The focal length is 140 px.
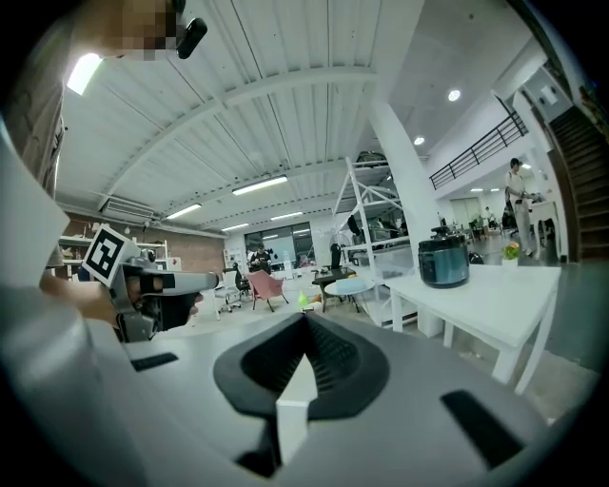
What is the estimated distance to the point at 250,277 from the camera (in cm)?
271.0

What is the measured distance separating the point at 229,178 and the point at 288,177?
51.59 inches

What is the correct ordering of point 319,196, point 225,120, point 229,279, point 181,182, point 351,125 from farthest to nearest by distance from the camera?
point 319,196, point 229,279, point 181,182, point 351,125, point 225,120

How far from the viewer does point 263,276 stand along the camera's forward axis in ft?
8.86

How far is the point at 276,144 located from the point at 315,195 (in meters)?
2.68

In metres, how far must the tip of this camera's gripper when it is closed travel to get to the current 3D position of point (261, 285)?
2.88

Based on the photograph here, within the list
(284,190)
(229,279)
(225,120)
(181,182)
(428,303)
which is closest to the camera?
(428,303)

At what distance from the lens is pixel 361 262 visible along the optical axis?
2.38m

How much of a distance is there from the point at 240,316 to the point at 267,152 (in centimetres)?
318.0

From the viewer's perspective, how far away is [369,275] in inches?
67.67

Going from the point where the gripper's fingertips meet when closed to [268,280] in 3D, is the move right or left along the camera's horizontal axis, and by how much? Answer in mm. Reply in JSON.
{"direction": "left", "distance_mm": 687}

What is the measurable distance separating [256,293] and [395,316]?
2.64 meters

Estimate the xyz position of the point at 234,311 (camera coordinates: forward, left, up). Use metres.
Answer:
(2.853, 1.568, -1.639)

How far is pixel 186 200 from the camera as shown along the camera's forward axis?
10.316ft

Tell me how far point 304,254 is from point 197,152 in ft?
13.69

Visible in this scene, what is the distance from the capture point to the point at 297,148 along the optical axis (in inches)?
92.06

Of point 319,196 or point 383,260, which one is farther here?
point 319,196

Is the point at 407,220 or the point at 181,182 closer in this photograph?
the point at 407,220

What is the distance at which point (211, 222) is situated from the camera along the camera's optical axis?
483.8cm

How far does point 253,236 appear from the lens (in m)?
4.89

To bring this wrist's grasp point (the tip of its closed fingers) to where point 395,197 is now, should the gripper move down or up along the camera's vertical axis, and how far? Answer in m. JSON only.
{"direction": "up", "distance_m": 0.559}

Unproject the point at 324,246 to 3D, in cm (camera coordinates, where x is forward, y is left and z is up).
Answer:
(500.5, -73.9, -27.2)

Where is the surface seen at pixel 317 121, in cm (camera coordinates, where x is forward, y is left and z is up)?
(176.8, -19.8, 174.8)

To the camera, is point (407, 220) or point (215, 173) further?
point (215, 173)

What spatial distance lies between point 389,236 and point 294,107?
198.8 centimetres

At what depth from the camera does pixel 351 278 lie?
57.25 inches

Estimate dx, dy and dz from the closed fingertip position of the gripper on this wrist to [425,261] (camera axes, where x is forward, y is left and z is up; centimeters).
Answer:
(45.1, -58.6, -5.2)
